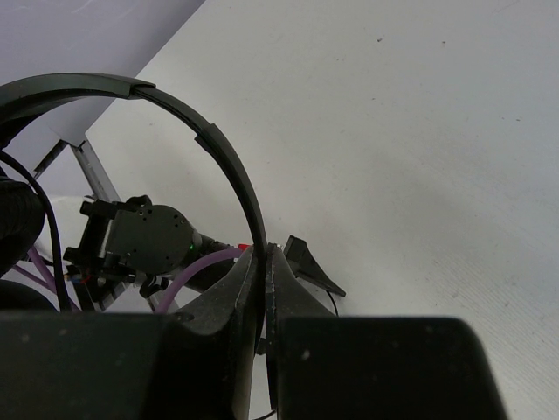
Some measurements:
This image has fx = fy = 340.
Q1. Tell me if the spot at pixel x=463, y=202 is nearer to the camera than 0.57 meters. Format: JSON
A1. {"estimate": true}

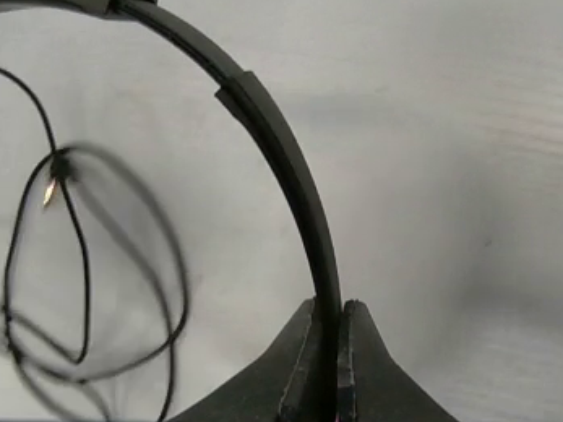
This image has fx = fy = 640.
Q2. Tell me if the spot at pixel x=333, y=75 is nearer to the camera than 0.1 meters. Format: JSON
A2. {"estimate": false}

